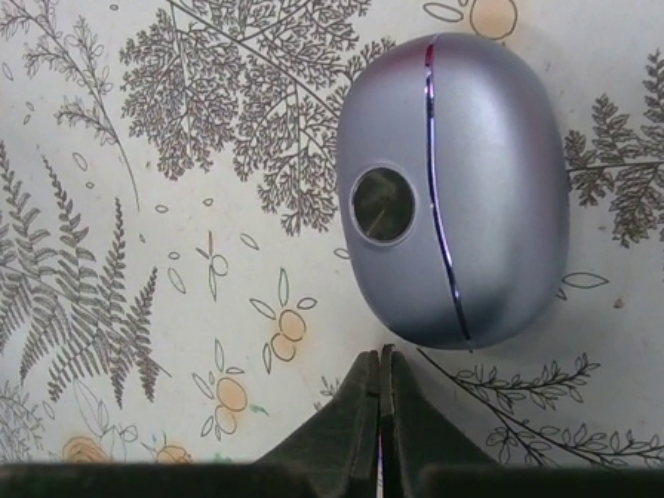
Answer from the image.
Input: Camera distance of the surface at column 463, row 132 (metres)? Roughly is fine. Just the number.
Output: 0.10
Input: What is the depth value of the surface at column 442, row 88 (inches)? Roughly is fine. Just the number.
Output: 4
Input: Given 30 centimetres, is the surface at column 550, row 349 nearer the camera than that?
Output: yes
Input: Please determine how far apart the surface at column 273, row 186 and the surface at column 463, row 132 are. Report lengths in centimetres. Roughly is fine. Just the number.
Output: 7
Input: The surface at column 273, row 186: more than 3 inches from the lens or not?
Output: yes
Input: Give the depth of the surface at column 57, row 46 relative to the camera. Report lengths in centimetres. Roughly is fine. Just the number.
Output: 22
